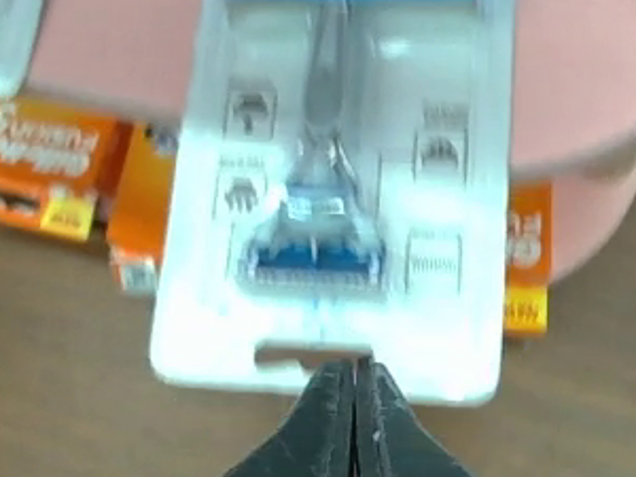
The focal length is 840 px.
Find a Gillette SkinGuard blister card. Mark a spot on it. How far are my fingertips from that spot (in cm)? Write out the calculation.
Where the fingertips would meet: at (354, 378), depth ≈ 14.9 cm
Gillette SkinGuard blister card: at (338, 227), depth ≈ 24.6 cm
Forward = object depth - fingertip depth = 24.6 - 14.9 = 9.7 cm
Right of the fingertips ≈ -0.6 cm
Down from the fingertips ≈ -3.3 cm
Distance = √(forward² + right² + down²) = √(9.7² + (-0.6)² + (-3.3)²) = 10.3 cm
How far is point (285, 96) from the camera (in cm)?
27.1
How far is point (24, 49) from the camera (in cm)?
28.4
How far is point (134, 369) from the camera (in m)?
0.45
